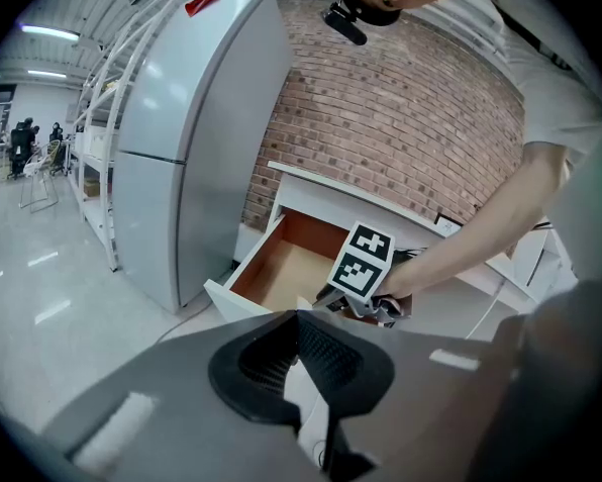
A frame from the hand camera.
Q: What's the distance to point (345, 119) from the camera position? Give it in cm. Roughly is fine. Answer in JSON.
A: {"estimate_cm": 73}
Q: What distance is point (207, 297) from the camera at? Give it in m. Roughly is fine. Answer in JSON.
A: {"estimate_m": 0.76}
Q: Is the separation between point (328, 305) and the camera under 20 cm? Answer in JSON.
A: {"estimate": false}
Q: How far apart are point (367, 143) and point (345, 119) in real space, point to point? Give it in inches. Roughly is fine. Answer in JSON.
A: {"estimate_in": 7}
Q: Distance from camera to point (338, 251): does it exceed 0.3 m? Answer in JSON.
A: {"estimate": true}
